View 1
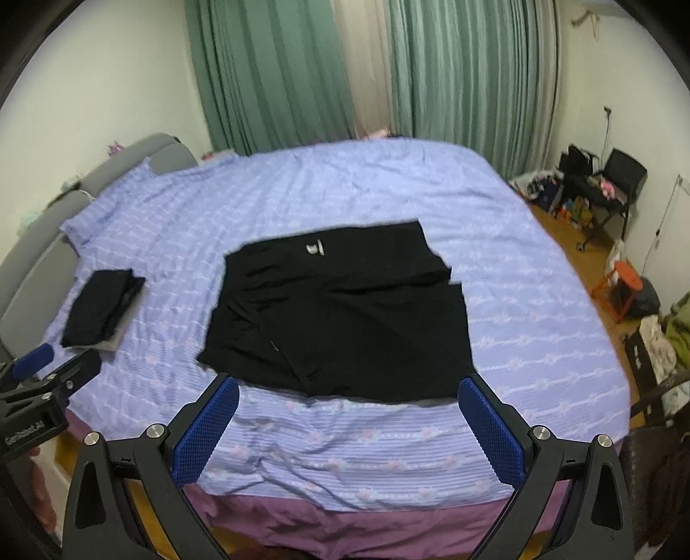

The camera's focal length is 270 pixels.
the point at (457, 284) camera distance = 20.9 inches
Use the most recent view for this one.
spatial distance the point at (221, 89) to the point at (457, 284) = 100.3 inches
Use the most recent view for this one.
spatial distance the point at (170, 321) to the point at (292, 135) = 84.7 inches
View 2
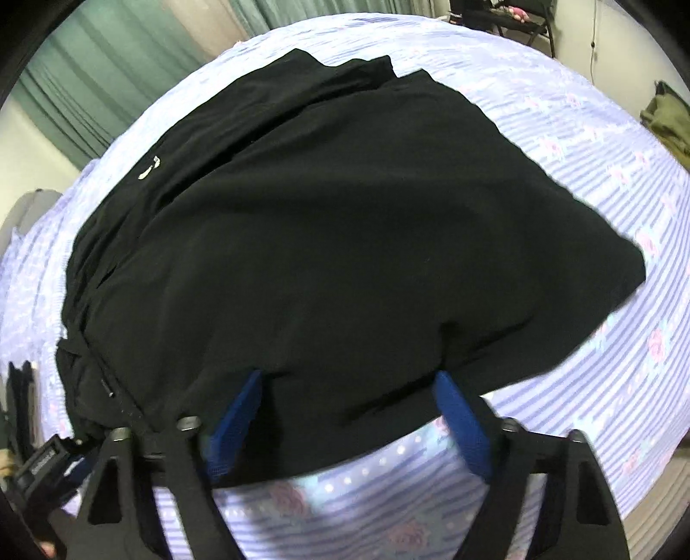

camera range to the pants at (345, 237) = 5.0 inches
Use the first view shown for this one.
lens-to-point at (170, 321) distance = 21.5 inches
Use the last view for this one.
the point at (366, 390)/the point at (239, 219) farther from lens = the point at (239, 219)
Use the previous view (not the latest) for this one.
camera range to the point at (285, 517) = 12.8 inches
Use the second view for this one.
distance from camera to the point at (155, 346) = 5.2 inches
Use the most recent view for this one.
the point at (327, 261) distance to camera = 4.9 inches
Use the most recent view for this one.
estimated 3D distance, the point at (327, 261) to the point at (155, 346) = 4.7 inches
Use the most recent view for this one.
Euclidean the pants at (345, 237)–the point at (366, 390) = 2.8 inches
